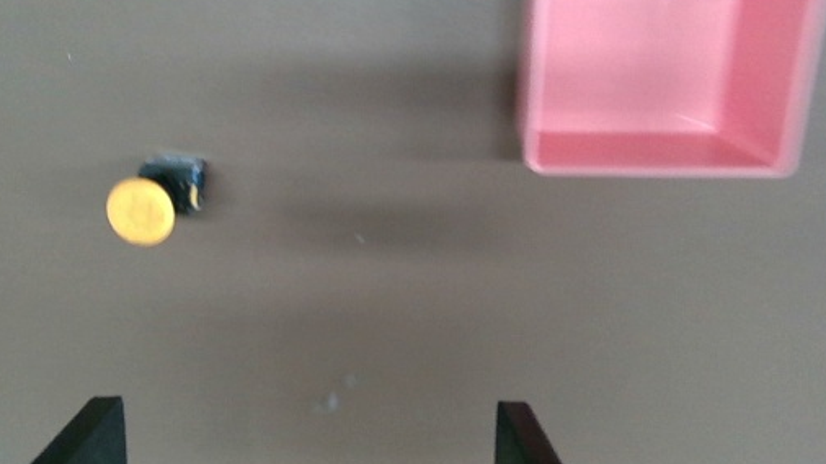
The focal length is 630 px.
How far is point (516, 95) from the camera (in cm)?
41.2
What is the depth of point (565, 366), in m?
0.464
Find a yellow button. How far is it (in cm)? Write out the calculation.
Location: (142, 216)
Edge pixels: (124, 179), (156, 244)
Span in pixels = √((156 - 124)² + (244 - 179)²) = 72 px
Actual span ≈ 4.1 cm
Depth = focal length · actual span / span in pixels = 630 · 4.1 / 72 = 35.9 cm
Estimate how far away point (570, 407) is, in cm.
47.3
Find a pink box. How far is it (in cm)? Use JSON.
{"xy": [665, 71], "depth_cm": 40.3}
